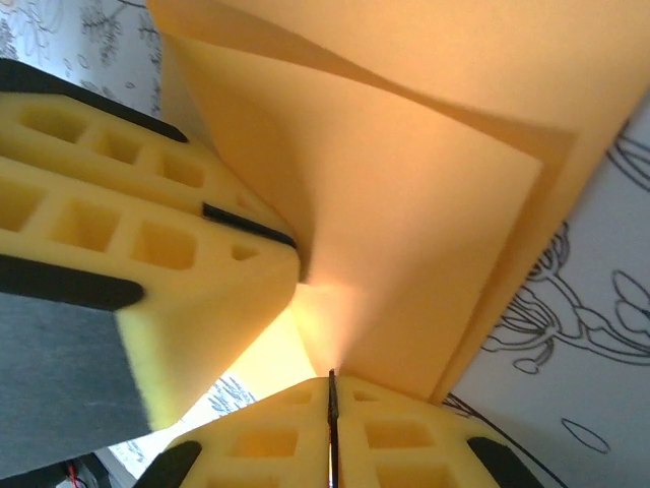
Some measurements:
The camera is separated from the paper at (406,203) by 6.8 cm.
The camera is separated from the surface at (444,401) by 7.7 cm.
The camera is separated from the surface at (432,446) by 6.3 cm.
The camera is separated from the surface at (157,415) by 7.0 cm.
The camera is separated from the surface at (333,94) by 6.8 cm.
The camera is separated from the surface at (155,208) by 6.9 cm.
